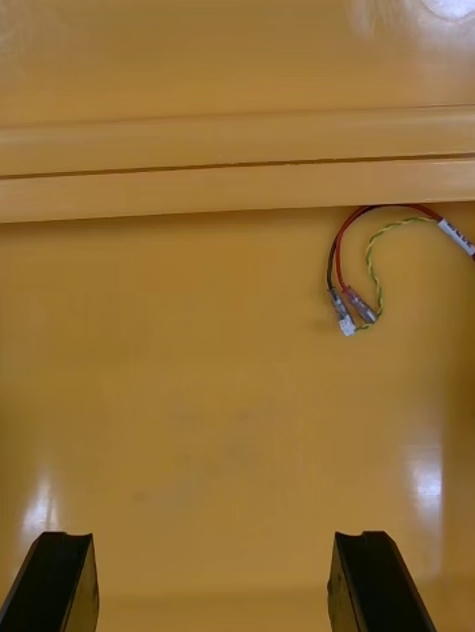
Q: Pick the farther one: the spot at pixel (418,530) or the spot at pixel (203,94). Reply in plain English.
A: The spot at pixel (418,530) is further.
Q: Checking: how far is the spot at pixel (190,210) from my camera right now? Reply in plain English.
A: 186 millimeters, roughly.
Q: depth of the spot at pixel (124,92)
Reply in plain English.
A: 231 millimeters, roughly.
Q: Depth reading at the spot at pixel (267,490)? Reply in plain English.
A: Roughly 298 millimeters.
